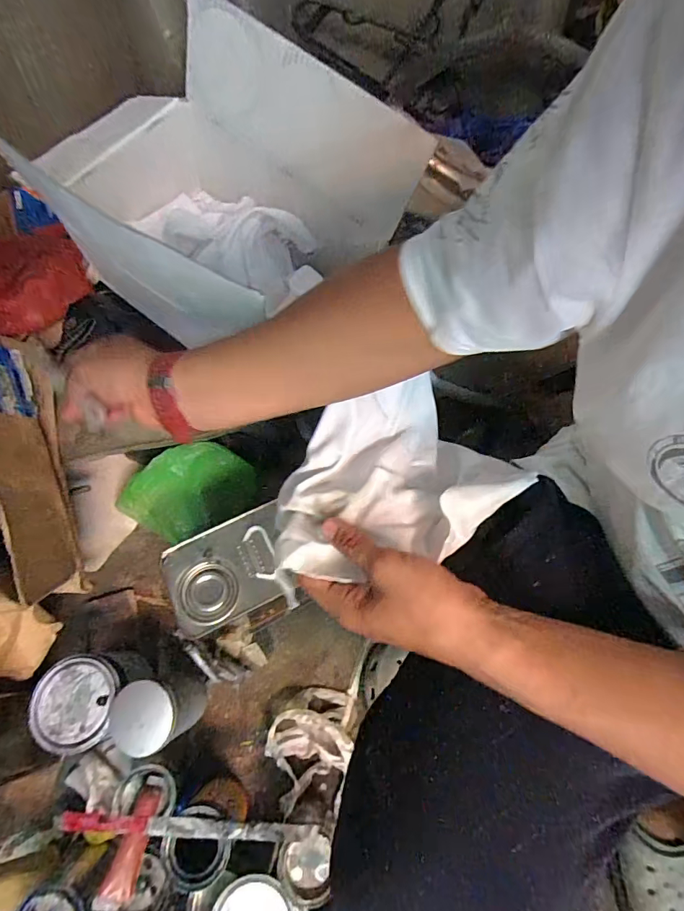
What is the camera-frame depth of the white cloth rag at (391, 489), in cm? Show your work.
Edge pixels: (276, 566), (538, 477)
Actual size parallel to the image plane ≈ 25.6 cm
Apparent size = √((538 − 276)² + (566 − 477)²) = 277 px
Focal length ≈ 440 px
Depth = focal length × actual size / apparent size = 440 × 25.6 / 277 = 40.7 cm
